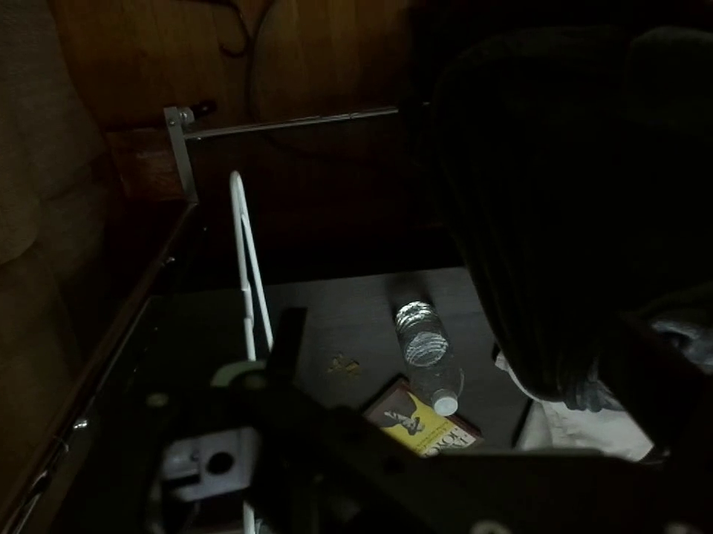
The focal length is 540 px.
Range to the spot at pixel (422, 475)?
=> about 8.3 cm
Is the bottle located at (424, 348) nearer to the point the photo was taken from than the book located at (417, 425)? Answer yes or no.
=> yes
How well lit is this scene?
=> It is quite dark, with much of the picture in deep shadow.
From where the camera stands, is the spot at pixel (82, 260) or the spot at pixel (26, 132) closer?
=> the spot at pixel (26, 132)
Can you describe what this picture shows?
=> A dim view past dark gripper parts shows a clear plastic bottle with a white cap and a yellow and dark red item with printed artwork on a dark surface, with a wooden floor beyond.
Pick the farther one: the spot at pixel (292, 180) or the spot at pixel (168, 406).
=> the spot at pixel (292, 180)
